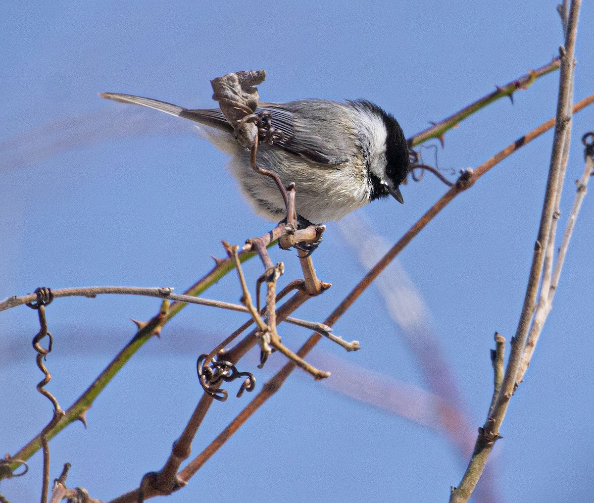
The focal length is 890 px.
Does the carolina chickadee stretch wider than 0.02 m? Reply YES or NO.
YES
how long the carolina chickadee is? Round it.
0.11 m
